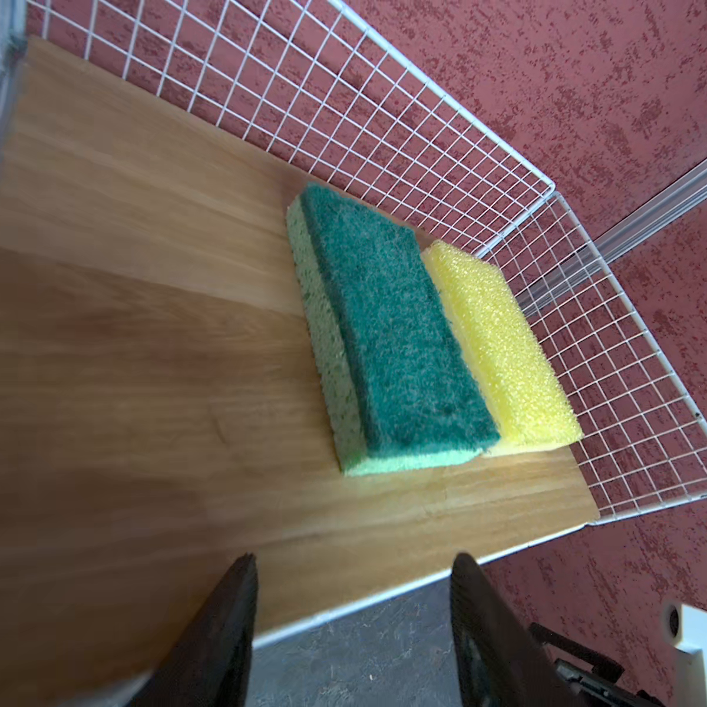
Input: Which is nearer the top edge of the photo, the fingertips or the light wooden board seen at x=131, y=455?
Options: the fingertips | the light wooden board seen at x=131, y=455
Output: the light wooden board seen at x=131, y=455
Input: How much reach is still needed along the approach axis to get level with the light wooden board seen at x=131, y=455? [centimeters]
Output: 1.6 centimeters
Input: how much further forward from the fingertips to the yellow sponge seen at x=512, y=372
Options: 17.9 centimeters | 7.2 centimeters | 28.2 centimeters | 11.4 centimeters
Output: 11.4 centimeters
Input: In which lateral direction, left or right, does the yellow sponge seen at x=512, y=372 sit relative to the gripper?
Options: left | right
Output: right
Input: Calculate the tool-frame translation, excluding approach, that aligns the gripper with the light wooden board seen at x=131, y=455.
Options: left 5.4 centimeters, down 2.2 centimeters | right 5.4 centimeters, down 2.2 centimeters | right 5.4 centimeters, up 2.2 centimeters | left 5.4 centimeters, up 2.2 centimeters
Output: left 5.4 centimeters, up 2.2 centimeters
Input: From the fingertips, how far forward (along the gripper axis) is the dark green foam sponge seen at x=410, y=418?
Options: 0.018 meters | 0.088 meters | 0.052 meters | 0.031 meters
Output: 0.052 meters
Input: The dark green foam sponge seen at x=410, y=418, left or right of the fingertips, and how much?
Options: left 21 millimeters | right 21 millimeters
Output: right 21 millimeters
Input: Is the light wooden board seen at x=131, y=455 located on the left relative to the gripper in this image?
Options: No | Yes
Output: Yes
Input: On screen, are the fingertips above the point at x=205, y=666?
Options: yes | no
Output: yes
